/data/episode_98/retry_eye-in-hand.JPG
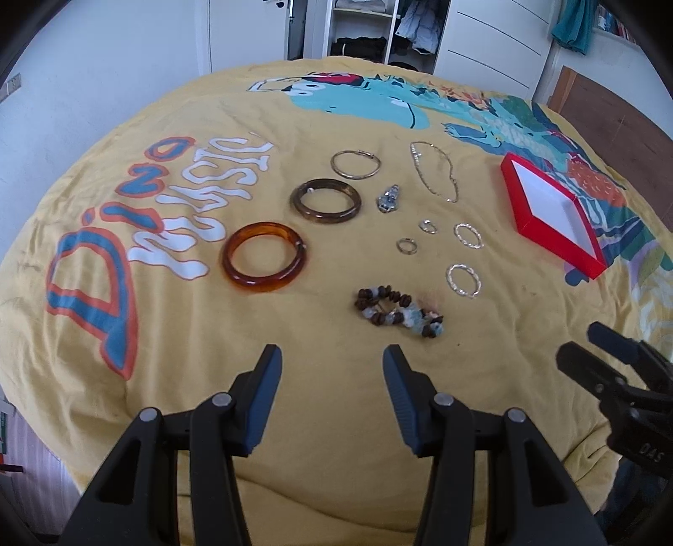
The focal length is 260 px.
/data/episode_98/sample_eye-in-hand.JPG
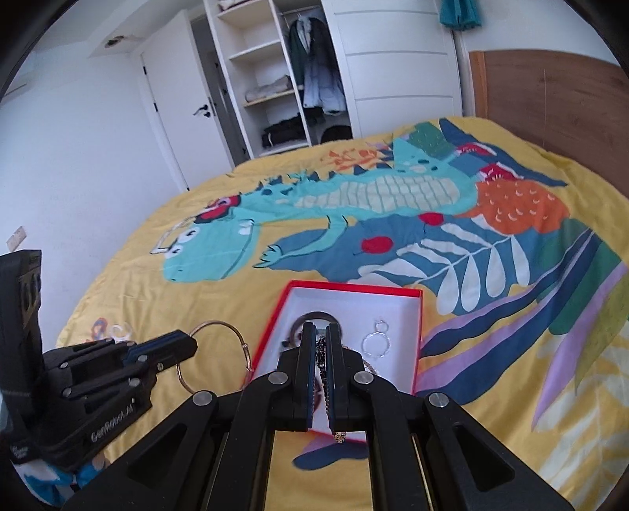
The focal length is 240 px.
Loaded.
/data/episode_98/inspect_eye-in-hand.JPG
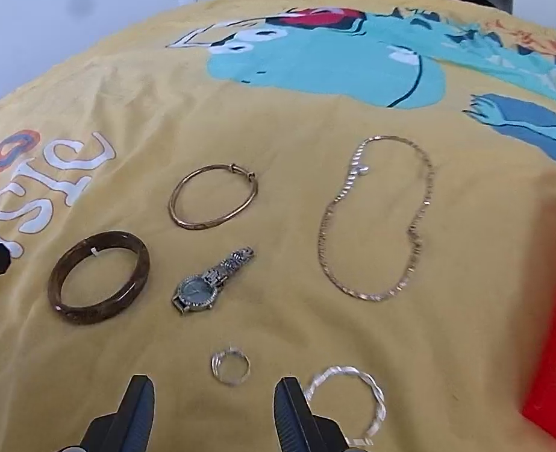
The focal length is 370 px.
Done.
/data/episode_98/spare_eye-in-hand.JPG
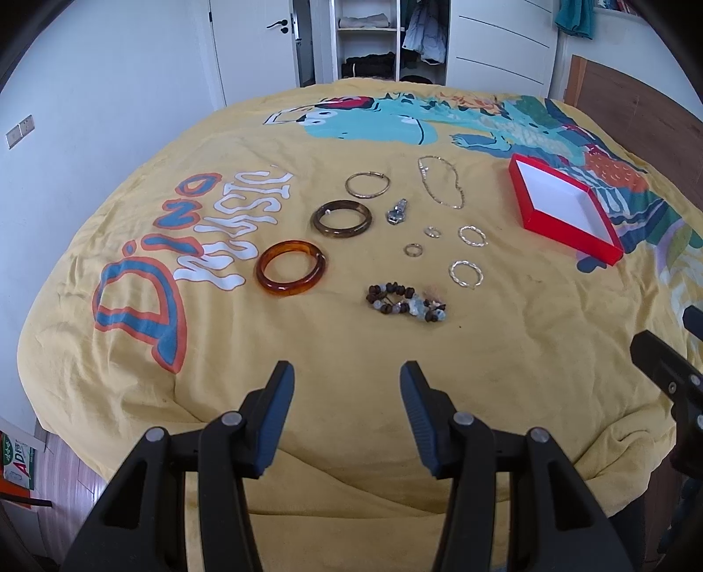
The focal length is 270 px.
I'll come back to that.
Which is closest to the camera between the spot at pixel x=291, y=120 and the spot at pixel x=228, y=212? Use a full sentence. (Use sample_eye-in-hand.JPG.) Between the spot at pixel x=291, y=120 and the spot at pixel x=228, y=212, the lens is nearest to the spot at pixel x=228, y=212.
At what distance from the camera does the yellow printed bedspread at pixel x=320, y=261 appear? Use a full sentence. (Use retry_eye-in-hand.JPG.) The yellow printed bedspread at pixel x=320, y=261 is at a depth of 22.7 centimeters.
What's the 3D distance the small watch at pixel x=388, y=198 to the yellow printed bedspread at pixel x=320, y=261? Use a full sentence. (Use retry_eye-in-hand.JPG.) The distance of the small watch at pixel x=388, y=198 from the yellow printed bedspread at pixel x=320, y=261 is about 13.2 centimeters.
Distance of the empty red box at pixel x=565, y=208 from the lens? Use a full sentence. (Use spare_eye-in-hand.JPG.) Relative to the camera, the empty red box at pixel x=565, y=208 sits at a depth of 36.4 centimeters.
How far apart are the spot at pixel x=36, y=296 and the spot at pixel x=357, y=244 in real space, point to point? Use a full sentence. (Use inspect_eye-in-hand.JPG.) The estimated distance from the spot at pixel x=357, y=244 to the spot at pixel x=36, y=296 is 21.6 centimeters.
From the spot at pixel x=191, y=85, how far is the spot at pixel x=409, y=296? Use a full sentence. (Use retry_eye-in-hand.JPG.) distance from the spot at pixel x=191, y=85 to the spot at pixel x=409, y=296 is roughly 103.1 centimeters
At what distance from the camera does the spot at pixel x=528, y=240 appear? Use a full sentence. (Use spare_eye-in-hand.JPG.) The range from the camera to the spot at pixel x=528, y=240 is 31.3 centimeters.
